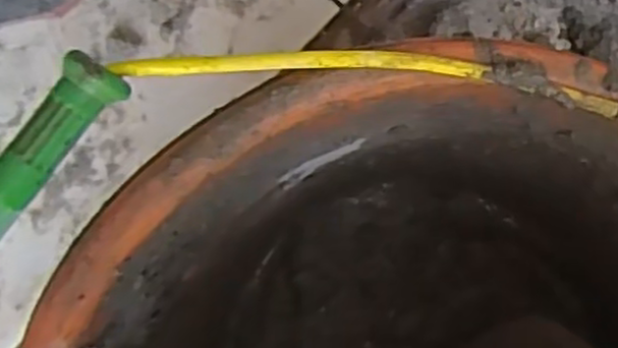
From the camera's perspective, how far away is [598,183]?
30.3cm

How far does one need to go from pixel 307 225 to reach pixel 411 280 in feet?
0.21

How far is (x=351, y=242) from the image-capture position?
402mm

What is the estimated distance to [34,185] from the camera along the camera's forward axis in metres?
0.22

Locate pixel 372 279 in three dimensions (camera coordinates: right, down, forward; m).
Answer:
(0.035, 0.056, 0.403)

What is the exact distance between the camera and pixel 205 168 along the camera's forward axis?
232mm

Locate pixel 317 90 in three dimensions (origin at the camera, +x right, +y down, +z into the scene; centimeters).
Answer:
(0.3, -2.6, 23.0)

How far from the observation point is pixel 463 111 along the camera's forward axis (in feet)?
0.88

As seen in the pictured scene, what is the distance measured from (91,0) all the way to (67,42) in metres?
0.02

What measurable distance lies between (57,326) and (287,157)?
3.64 inches

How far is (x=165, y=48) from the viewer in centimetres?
38.9

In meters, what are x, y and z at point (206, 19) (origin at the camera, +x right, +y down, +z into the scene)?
(-0.050, -0.078, 0.386)

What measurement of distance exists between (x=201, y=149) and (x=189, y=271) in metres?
0.08

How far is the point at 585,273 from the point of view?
0.37m

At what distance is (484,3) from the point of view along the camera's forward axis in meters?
0.43

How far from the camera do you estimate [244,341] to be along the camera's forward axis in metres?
0.41

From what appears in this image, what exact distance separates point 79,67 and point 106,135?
18.1 centimetres

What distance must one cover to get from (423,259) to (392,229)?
25mm
